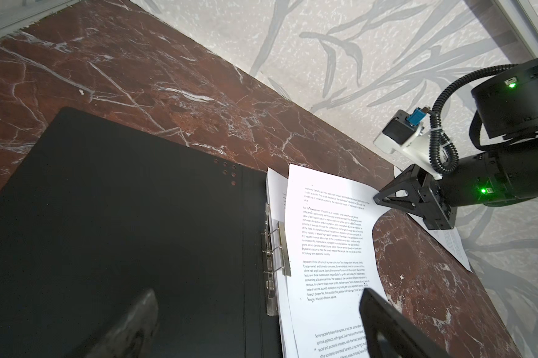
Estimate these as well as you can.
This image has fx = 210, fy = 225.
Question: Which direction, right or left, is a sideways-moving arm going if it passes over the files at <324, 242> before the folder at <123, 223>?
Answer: Left

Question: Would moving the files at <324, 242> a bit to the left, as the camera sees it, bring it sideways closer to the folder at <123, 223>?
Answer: Yes

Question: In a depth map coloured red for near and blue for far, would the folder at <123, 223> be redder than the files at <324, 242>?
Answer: Yes

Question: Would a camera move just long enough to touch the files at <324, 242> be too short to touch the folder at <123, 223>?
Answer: No

